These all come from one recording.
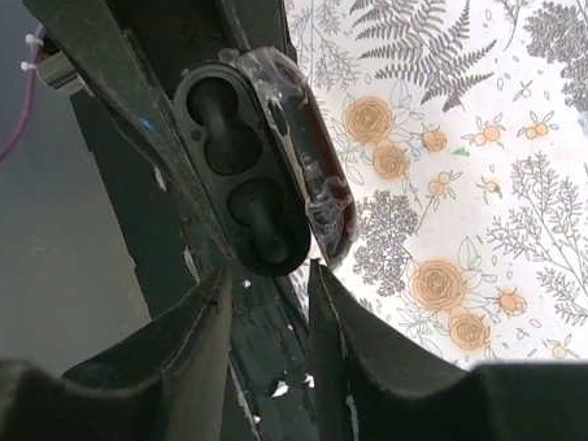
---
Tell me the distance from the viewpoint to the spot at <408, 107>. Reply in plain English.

That's 43 cm.

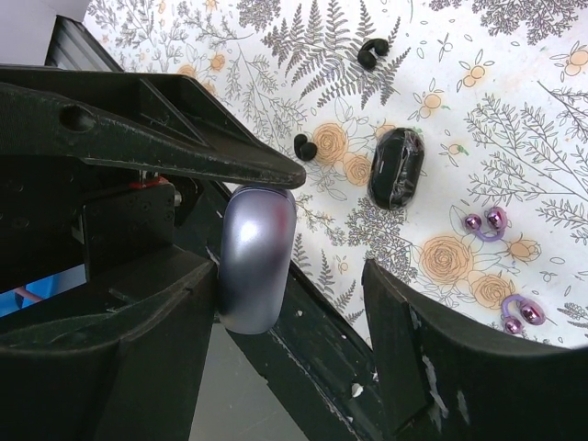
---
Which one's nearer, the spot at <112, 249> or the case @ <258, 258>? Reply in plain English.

Pretty sure it's the case @ <258, 258>.

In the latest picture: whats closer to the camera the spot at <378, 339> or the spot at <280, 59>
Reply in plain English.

The spot at <378, 339> is closer to the camera.

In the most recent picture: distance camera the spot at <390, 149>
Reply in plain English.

Depth: 29 cm.

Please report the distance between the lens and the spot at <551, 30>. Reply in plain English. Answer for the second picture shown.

Roughly 25 cm.

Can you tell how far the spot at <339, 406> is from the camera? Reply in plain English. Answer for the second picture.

It's about 36 cm away.

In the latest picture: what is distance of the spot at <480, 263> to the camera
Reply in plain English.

It's 28 cm away.

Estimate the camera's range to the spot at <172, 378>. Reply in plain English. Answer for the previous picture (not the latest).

It's roughly 7 cm from the lens.

